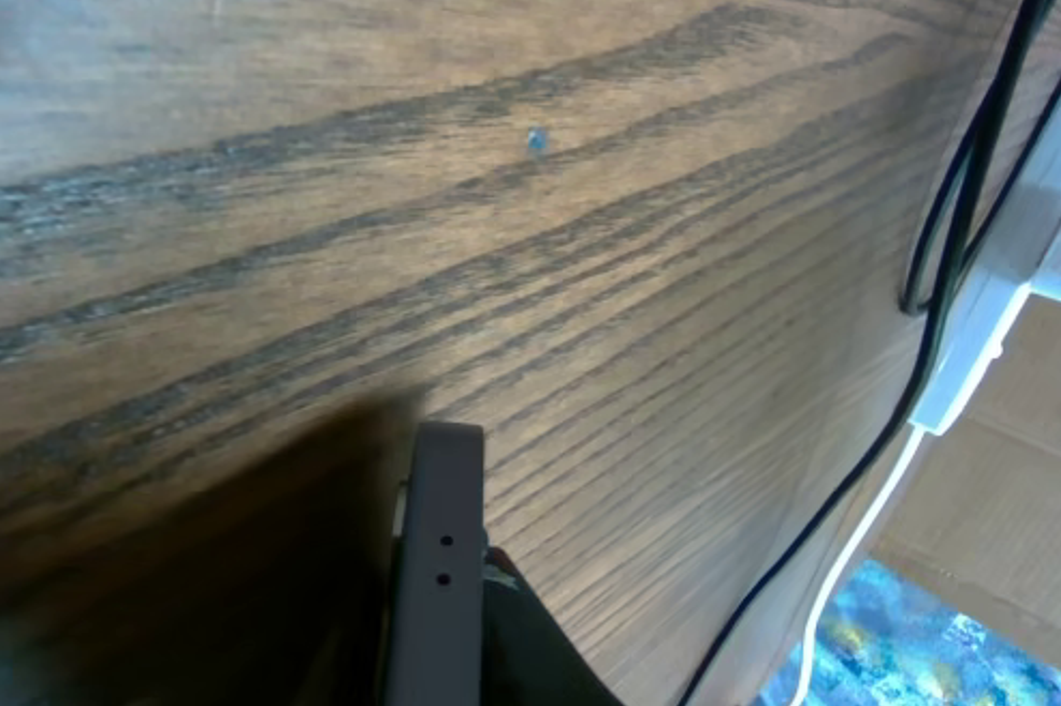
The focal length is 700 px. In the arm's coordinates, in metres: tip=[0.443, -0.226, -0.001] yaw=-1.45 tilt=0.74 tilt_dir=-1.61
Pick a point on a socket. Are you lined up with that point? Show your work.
Socket: at (1059, 222)
Where the gripper would land if it went straight down: (383, 541)
Error right in the image ≈ 0.412 m
Error up in the image ≈ -0.058 m, after correcting for the viewing angle (in raw pixels, the point is above the landing spot)
Image right, in the arm's axes = (cos(yaw), sin(yaw)) = (cos(-1.45), sin(-1.45)) = (0.121, -0.993)
Image up, in the arm's axes = (-sin(yaw), cos(yaw)) = (0.993, 0.121)
Move = error right × image right + error up × image up = 0.412 × (0.121, -0.993) + (-0.058) × (0.993, 0.121) = (-0.008, -0.416) m
New position = tip + move = (0.443, -0.226) + (-0.008, -0.416) = (0.435, -0.642) m
Length of the move = √((-0.008)² + (-0.416)²) = 0.416 m
Lined up (within 0.02 m)? 0.416 ≥ 0.02, so no
